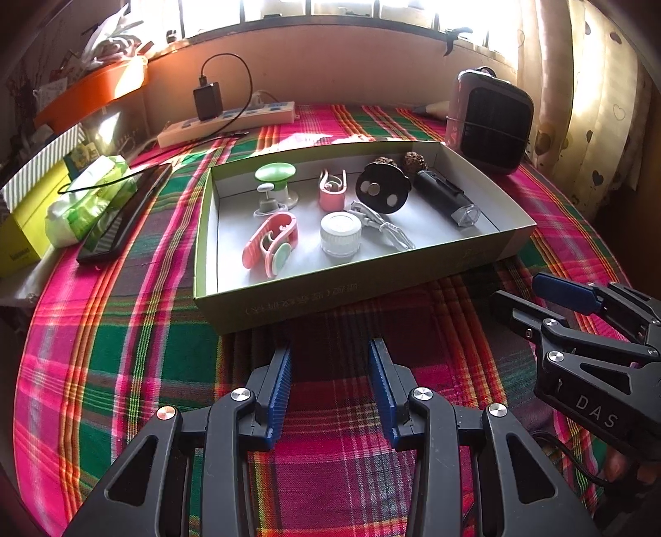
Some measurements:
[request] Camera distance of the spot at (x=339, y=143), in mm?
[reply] Depth: 211 millimeters.
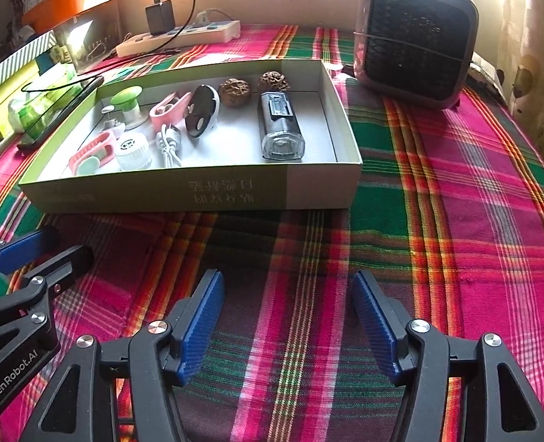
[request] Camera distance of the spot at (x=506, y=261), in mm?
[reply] Depth: 119 millimeters.
